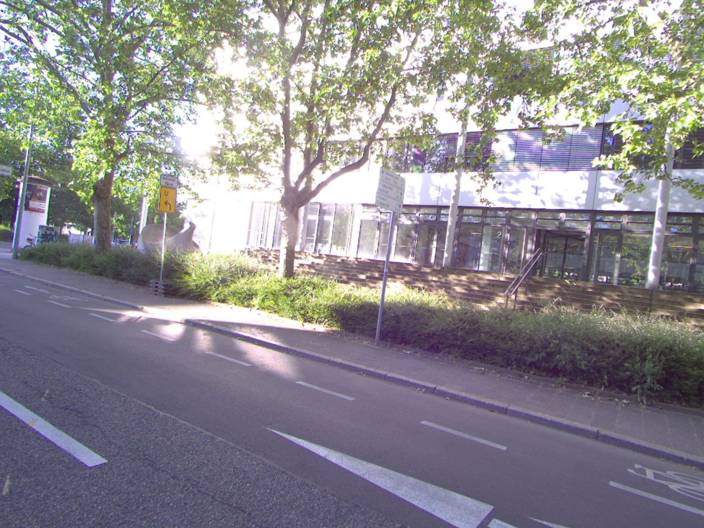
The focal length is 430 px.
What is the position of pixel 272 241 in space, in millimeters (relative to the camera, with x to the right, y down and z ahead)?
(-5595, -1521, 31279)

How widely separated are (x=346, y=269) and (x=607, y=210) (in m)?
11.7

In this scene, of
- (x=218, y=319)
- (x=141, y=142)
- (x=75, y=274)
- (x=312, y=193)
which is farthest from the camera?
(x=141, y=142)

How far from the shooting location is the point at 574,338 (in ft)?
23.8

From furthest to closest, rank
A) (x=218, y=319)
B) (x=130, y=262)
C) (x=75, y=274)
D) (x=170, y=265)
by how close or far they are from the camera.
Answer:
(x=75, y=274) > (x=130, y=262) > (x=170, y=265) > (x=218, y=319)

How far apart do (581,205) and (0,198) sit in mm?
57474

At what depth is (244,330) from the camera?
9.41 metres

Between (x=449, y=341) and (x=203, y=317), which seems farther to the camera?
(x=203, y=317)

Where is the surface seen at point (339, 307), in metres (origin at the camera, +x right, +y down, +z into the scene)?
(-0.28, 0.99, 10.24)

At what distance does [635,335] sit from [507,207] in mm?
14601

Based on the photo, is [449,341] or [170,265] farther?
[170,265]

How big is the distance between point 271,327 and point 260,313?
151cm

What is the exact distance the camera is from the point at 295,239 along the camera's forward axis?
12.1 meters

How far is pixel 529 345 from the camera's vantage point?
7719 millimetres

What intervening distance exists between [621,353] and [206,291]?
10469 millimetres

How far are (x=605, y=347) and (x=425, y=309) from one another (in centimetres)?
387

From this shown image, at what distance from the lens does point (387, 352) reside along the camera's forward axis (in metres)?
8.66

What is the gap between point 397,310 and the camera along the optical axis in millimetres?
9777

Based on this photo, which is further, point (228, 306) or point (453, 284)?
point (453, 284)

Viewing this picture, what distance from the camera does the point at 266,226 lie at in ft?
107

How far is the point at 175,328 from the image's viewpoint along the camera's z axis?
9221mm

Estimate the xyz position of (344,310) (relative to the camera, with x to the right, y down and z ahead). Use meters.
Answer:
(-0.17, 1.06, 10.25)

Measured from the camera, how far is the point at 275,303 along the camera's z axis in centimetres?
1130
